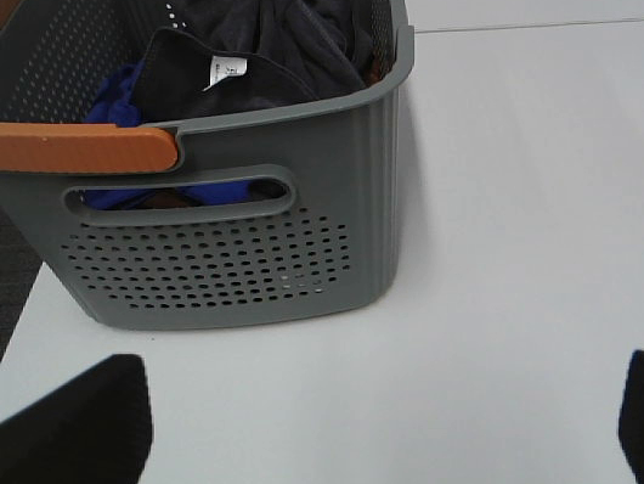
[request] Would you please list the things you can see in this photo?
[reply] A grey basket with an orange handle holds dark and blue fabric items, and two black gripper fingers show at the lower edges.
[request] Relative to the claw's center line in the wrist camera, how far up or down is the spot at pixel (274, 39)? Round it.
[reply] Up by 2 inches.
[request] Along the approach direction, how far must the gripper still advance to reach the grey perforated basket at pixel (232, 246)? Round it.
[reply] 9 inches.
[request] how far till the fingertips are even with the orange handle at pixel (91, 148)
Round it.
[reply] 7 inches.
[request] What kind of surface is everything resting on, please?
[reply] A plain white, flat surface
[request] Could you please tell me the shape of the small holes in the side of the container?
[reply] Round or oval
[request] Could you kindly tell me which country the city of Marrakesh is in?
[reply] Morocco
